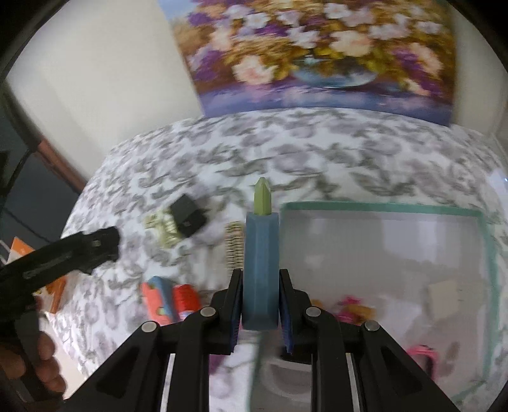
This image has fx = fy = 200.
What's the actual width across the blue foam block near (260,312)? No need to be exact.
2 cm
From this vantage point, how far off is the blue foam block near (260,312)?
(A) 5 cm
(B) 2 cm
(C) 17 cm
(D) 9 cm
D
